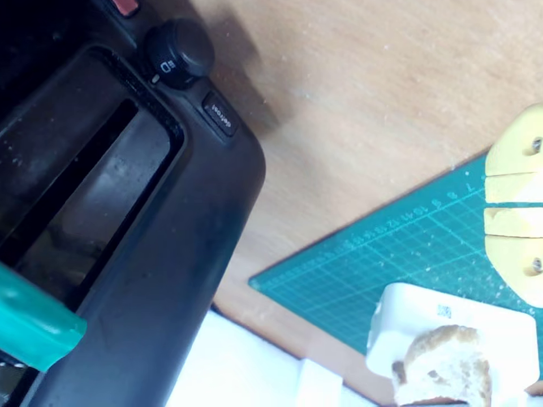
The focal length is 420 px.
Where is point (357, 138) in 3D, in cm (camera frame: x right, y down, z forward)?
(6.5, -4.9, 31.6)

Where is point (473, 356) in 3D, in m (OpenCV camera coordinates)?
(0.159, 0.121, 0.336)

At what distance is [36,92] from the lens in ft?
0.594

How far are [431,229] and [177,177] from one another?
9.06 inches

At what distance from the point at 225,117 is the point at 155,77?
54 mm

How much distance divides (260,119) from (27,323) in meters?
0.237

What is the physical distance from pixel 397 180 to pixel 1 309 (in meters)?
0.282

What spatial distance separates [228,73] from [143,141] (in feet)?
0.379

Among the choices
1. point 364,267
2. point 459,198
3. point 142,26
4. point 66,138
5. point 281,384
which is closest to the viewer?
point 66,138

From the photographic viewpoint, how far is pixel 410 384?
39.6 cm

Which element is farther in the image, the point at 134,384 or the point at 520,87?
the point at 520,87

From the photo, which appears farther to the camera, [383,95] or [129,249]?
[383,95]

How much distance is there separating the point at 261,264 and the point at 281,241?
65 mm

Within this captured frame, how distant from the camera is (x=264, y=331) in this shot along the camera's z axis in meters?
0.651

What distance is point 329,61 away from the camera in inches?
10.96

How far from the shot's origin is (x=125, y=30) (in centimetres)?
22.5

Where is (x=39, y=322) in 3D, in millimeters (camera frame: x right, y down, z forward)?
(-78, 40, 137)

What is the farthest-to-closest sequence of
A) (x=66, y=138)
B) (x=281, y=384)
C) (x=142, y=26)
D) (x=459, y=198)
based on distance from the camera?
(x=281, y=384) → (x=459, y=198) → (x=142, y=26) → (x=66, y=138)

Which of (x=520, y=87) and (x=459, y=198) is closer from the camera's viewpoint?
(x=520, y=87)

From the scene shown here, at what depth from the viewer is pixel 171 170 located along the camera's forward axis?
227mm

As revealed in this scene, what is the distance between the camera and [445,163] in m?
0.308

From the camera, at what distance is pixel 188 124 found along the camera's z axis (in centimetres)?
24.6

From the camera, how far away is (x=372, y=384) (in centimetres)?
66.3
